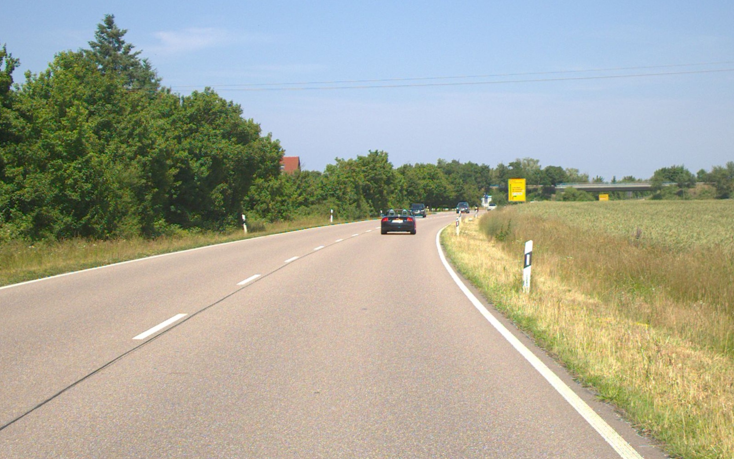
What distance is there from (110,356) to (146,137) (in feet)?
167

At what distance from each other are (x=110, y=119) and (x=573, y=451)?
164ft

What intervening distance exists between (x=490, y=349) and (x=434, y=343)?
824 millimetres

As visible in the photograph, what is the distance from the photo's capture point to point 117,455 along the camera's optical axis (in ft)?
31.0

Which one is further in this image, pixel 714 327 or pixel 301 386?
pixel 714 327

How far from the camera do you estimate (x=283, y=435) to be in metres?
10.4

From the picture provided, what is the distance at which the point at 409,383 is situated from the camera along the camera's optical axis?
526 inches

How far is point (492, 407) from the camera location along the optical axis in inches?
468

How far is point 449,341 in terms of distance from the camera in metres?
17.5

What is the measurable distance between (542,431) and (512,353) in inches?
220

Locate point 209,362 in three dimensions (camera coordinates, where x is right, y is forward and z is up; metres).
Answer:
(-1.48, 14.94, -1.25)

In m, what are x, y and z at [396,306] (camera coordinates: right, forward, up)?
(0.43, 23.13, -1.12)

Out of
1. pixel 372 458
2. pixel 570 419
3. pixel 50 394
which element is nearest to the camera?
pixel 372 458

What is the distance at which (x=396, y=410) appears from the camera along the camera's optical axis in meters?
11.6

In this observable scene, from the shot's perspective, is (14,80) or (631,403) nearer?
(631,403)

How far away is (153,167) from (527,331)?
43.0 m

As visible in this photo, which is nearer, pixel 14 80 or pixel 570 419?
pixel 570 419

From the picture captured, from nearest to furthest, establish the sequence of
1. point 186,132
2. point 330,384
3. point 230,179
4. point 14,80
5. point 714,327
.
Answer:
point 330,384 < point 714,327 < point 14,80 < point 186,132 < point 230,179

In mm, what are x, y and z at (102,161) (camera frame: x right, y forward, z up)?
(-9472, 56612, 2436)

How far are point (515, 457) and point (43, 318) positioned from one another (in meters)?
11.9

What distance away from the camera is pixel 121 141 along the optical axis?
2564 inches

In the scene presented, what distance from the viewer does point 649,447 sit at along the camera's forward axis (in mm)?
10001

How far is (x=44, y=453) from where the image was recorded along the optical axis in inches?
378
